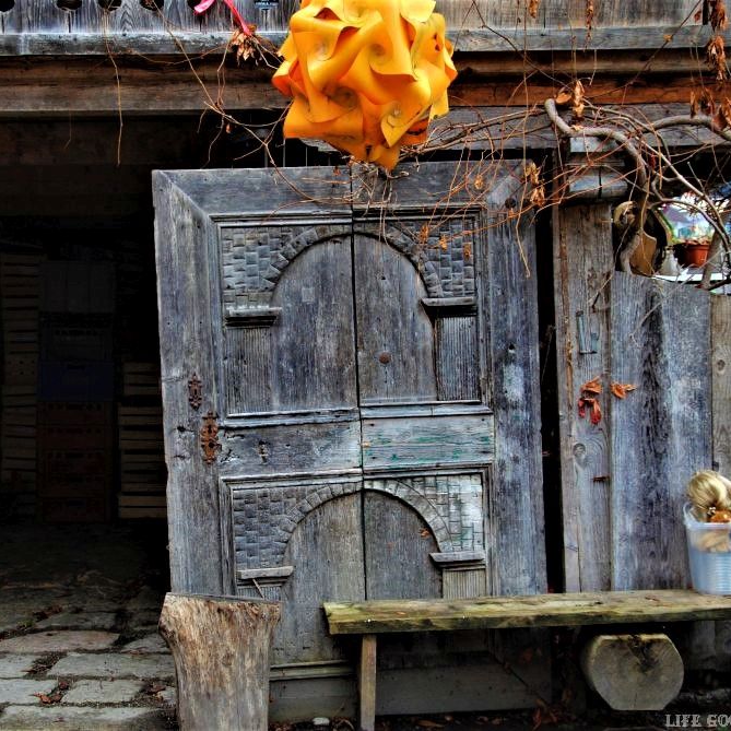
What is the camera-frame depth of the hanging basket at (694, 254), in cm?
548.8
